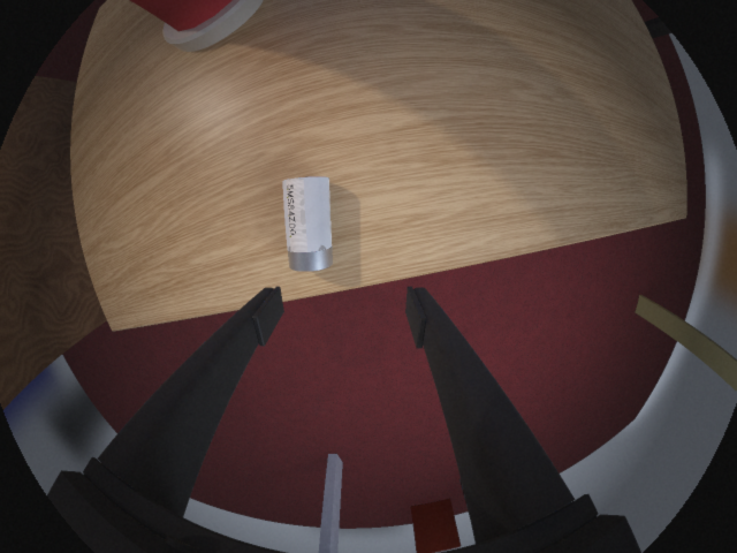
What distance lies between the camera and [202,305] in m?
0.162

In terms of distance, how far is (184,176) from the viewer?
0.129 meters

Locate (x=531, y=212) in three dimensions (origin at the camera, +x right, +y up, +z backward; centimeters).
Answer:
(11.7, 4.6, -14.3)

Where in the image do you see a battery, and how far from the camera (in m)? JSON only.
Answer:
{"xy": [308, 222], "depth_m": 0.119}

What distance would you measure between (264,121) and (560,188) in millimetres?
215

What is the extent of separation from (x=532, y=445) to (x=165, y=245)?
23.1 centimetres

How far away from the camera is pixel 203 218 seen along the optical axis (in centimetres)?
14.0

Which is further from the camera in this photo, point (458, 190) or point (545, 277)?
point (545, 277)

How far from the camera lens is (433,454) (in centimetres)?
137.1

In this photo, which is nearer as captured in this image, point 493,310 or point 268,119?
point 268,119

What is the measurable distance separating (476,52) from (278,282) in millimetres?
216

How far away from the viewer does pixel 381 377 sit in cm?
108.7

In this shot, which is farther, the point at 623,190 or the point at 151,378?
the point at 151,378

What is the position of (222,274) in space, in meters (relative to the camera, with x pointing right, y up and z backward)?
(-0.106, 0.001, -0.154)

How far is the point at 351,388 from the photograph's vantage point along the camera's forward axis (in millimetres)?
1110

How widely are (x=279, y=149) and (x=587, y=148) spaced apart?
24.0 cm

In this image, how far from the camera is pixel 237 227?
5.65 inches

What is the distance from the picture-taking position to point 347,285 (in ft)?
0.519
